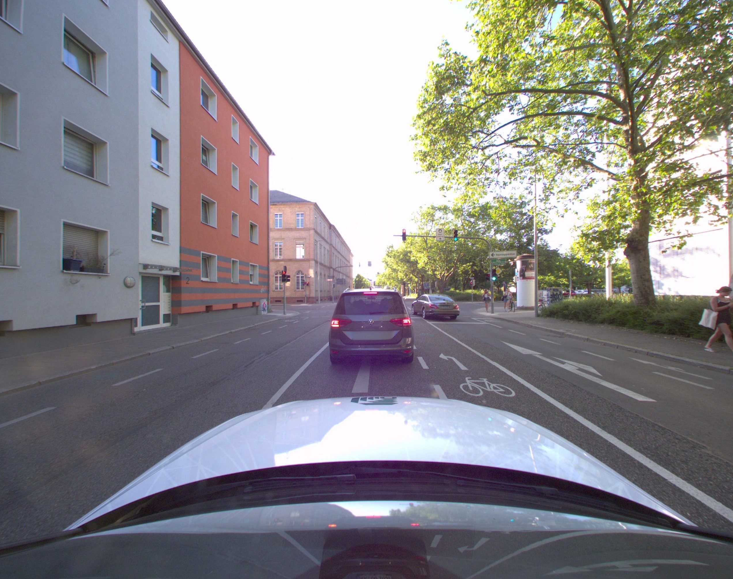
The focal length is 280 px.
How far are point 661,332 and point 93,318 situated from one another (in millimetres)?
17589

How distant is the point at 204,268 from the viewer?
574 inches

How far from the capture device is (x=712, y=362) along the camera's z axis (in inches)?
230

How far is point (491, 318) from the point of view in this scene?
16621mm

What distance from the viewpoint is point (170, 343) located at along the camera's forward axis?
8757 millimetres

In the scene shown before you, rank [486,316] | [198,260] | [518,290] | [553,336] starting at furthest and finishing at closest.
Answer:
[518,290] > [486,316] > [198,260] > [553,336]

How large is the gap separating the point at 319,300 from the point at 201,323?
2503 cm

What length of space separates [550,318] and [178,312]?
17661mm

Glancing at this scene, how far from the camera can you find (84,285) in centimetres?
813

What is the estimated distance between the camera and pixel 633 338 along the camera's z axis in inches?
337

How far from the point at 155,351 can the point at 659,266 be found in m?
32.2

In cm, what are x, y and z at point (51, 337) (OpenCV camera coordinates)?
(-825, 125, 746)

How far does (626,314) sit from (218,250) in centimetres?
1816

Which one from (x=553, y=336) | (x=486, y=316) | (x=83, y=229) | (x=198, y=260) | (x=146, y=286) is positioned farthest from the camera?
(x=486, y=316)

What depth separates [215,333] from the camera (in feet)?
35.6

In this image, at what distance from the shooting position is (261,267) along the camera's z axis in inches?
790

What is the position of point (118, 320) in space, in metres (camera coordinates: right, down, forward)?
(-8.18, 1.01, 9.37)

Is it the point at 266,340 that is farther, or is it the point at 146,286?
the point at 146,286

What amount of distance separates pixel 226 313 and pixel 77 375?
1034 cm

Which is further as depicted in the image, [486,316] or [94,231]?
[486,316]

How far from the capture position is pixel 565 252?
43.4 metres

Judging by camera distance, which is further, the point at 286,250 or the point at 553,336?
the point at 286,250

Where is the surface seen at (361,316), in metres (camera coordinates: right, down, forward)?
(-0.10, 0.51, 5.45)
